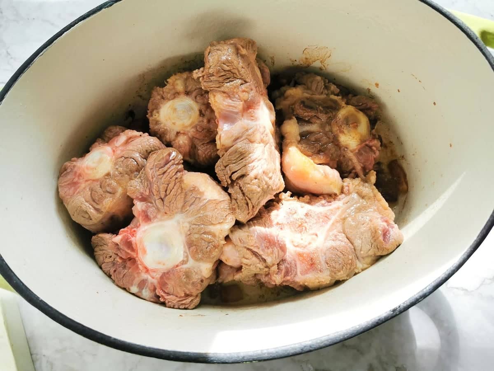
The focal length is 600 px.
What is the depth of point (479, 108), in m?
0.325
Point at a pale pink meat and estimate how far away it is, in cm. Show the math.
Pixel: (242, 124)
Endpoints: (229, 41), (255, 213)
Size in the image = √((255 - 229)² + (213 - 41)²) = 174 px
Real size ≈ 10.0 cm
Distance from the camera = focal length · real size / size in the image = 600 · 10.0 / 174 = 34.5 cm
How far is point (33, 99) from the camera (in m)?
0.334
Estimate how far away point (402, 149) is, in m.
0.393
